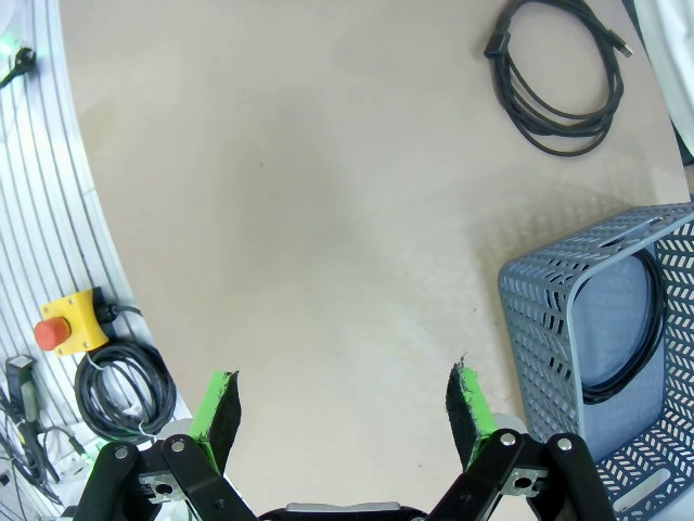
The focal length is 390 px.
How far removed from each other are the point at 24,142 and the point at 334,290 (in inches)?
20.24

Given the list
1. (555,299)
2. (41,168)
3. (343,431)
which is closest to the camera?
(555,299)

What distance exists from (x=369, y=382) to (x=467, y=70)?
0.29m

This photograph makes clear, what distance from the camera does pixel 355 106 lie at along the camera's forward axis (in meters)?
0.30

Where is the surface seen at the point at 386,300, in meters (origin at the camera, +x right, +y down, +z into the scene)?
(0.034, 0.026, 0.325)

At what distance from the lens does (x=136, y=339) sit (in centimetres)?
45.8

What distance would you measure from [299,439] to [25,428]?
0.48 m

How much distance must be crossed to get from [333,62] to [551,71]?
8.20 inches

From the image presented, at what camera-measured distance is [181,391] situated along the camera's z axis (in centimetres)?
32.7

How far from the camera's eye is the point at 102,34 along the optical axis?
0.28 metres

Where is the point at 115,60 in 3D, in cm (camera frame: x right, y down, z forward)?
(-21.4, -19.3, 28.2)

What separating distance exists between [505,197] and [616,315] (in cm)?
18.1

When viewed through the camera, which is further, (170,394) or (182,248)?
(170,394)

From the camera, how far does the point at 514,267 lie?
304 millimetres

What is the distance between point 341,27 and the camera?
292 mm

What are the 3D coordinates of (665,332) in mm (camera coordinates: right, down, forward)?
(371, 74, 342)

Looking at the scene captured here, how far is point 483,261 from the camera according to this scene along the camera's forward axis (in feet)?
1.07

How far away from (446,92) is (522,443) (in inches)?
11.53

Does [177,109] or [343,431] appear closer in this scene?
[177,109]

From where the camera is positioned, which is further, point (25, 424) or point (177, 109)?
point (25, 424)

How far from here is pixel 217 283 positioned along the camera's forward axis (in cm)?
31.6

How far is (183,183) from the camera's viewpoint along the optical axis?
0.30 meters

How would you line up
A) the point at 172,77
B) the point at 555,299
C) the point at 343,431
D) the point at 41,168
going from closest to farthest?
1. the point at 555,299
2. the point at 172,77
3. the point at 343,431
4. the point at 41,168
